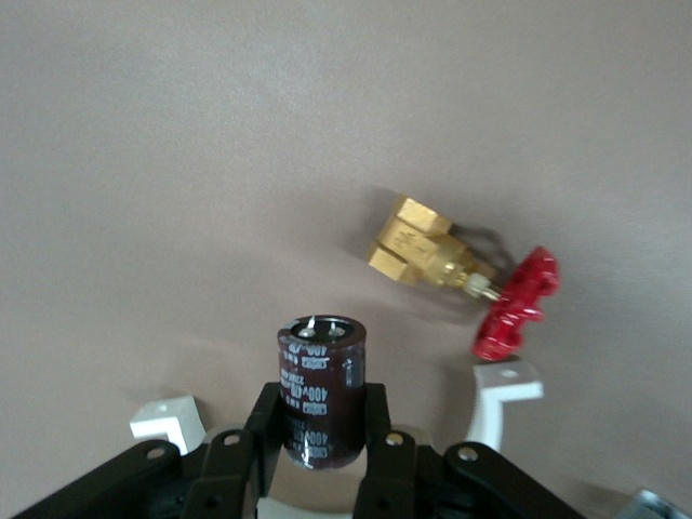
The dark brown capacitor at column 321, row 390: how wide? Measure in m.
0.029 meters

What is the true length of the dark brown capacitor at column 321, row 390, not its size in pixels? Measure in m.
0.052 meters

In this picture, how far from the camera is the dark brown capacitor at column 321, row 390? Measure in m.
0.134 meters

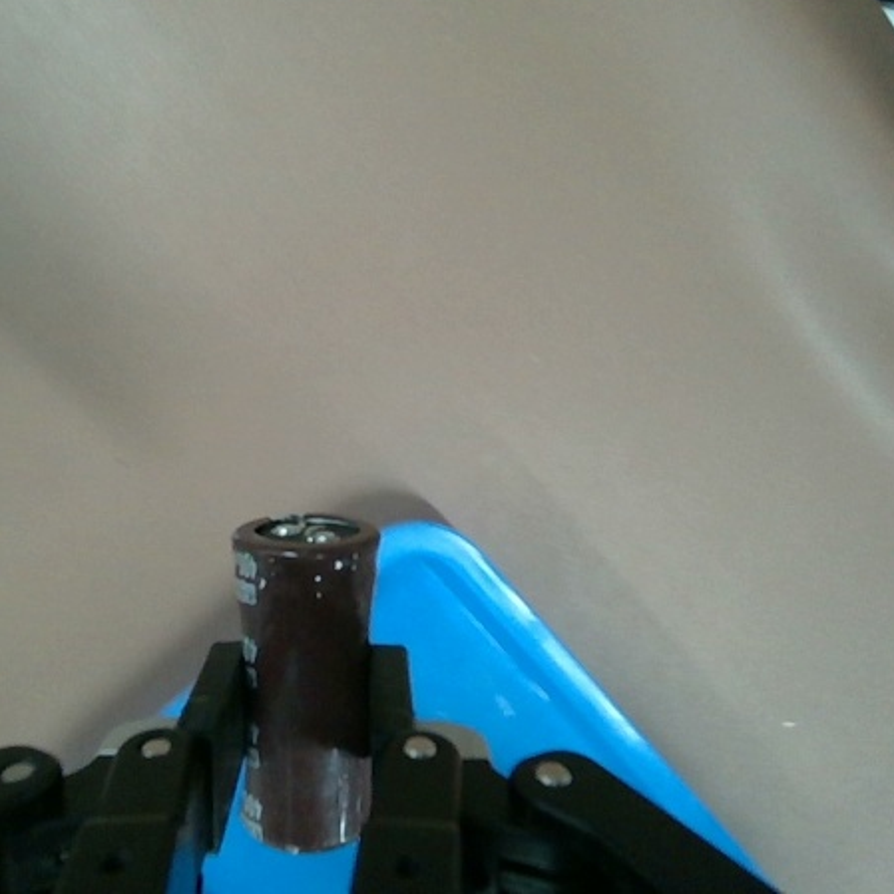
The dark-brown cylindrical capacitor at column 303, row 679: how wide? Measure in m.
0.022 meters

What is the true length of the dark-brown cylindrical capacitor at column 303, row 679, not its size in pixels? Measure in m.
0.066 meters

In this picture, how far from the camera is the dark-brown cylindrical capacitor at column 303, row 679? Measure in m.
0.144 meters

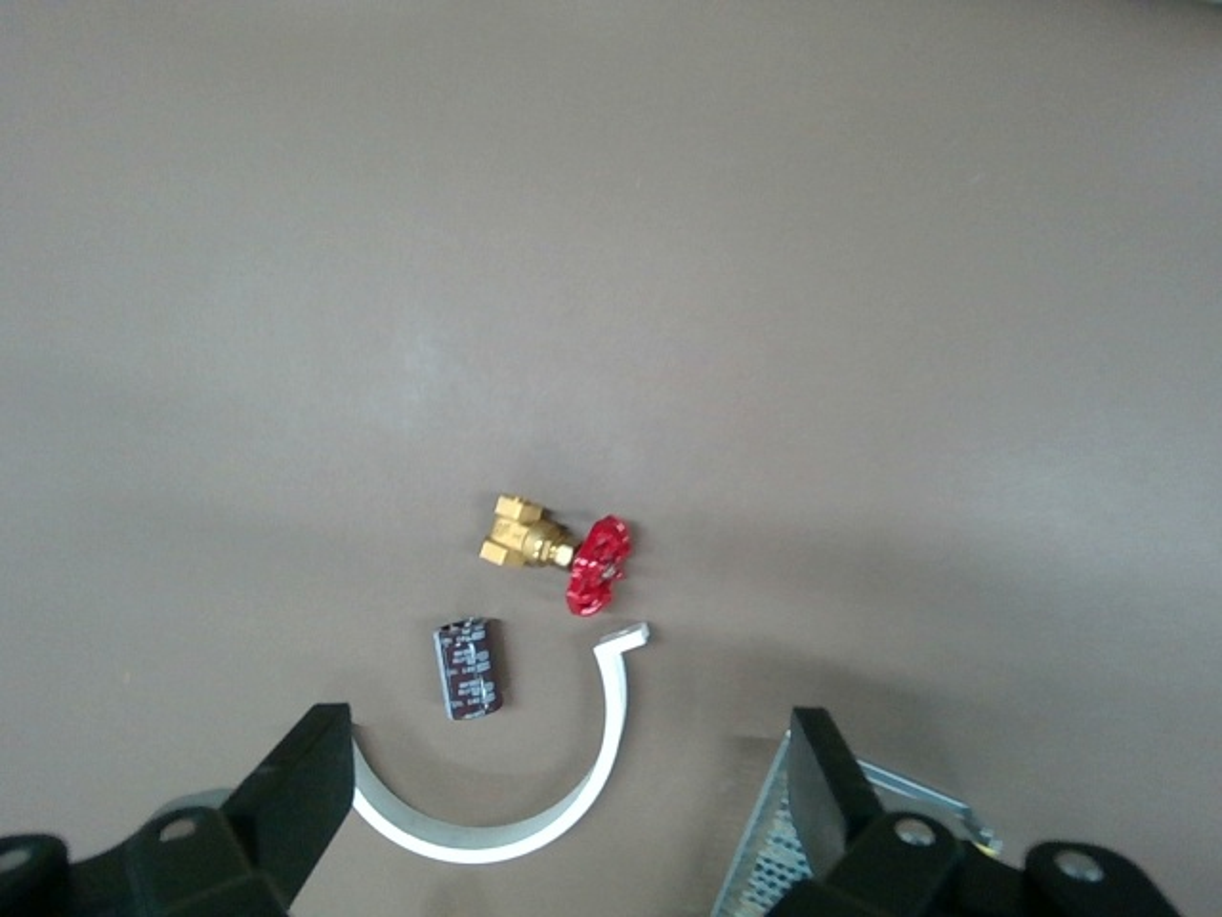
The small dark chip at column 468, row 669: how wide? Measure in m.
0.029 meters

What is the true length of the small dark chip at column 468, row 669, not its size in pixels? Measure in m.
0.050 meters

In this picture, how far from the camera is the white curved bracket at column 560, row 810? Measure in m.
0.385 meters

